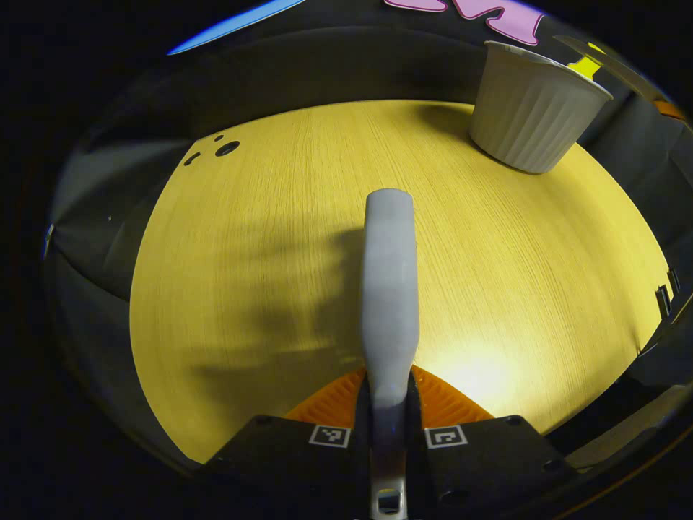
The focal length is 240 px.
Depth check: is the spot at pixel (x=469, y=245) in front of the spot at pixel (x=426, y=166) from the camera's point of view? yes
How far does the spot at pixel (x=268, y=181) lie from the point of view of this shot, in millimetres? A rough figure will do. The camera is separated from the spot at pixel (x=268, y=181) by 266 mm.
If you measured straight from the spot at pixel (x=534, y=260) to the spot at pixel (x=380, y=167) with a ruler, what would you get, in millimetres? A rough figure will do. The actual distance between the spot at pixel (x=534, y=260) and the spot at pixel (x=380, y=167) is close to 219 mm.
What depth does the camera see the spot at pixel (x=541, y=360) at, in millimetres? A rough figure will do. The depth at the spot at pixel (x=541, y=360) is 140 mm.
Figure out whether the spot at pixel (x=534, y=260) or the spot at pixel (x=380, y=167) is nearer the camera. For the spot at pixel (x=380, y=167) versus the spot at pixel (x=534, y=260), closer to the camera is the spot at pixel (x=534, y=260).
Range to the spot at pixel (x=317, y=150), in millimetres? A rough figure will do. Measured from the camera, the spot at pixel (x=317, y=150) is 287 mm away.
